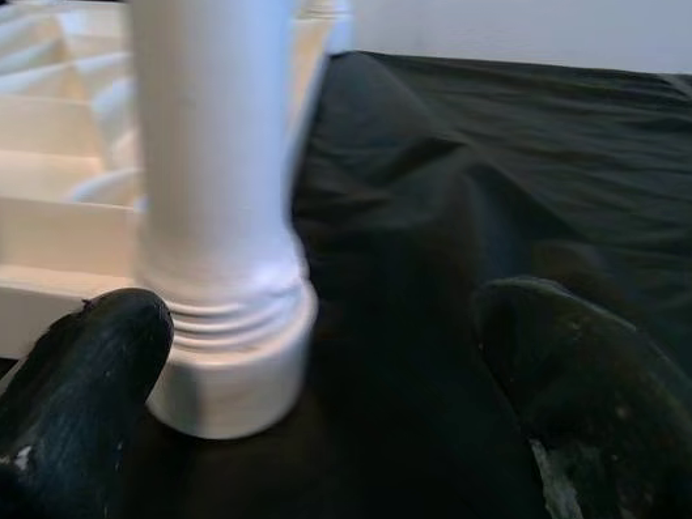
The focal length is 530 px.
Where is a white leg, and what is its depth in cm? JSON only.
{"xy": [208, 4], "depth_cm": 9.5}
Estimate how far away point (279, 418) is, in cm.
15.0
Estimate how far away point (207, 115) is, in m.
0.104
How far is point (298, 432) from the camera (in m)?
0.148
